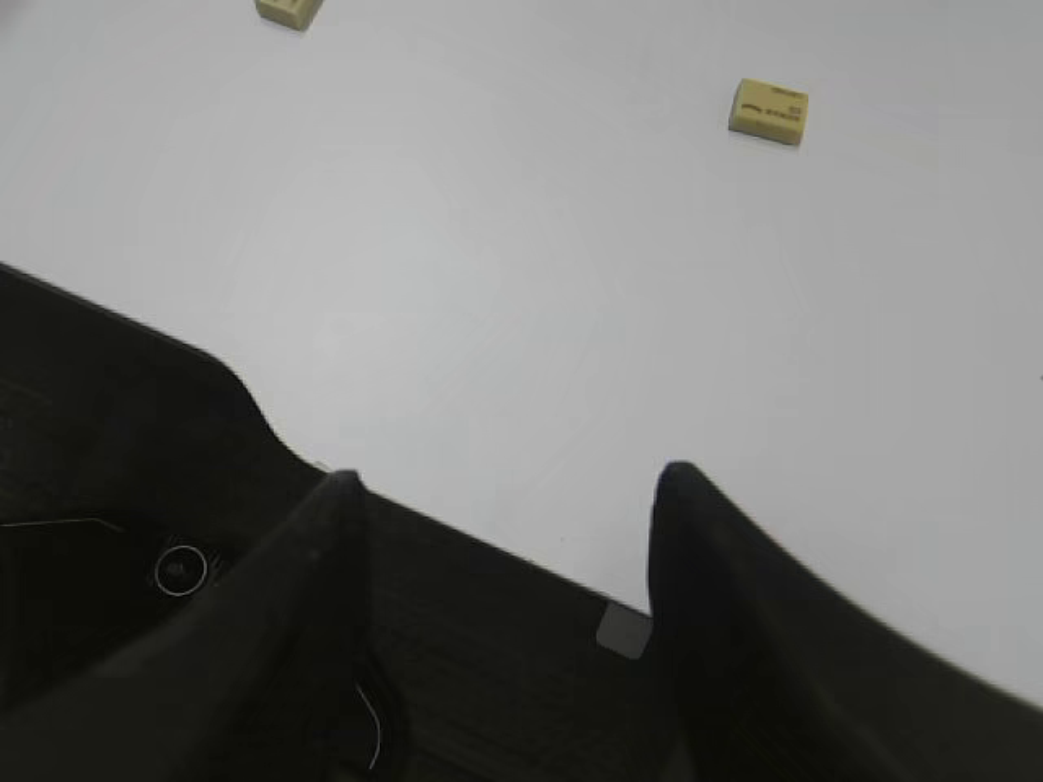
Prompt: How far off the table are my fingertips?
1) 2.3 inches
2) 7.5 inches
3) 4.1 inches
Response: 2)

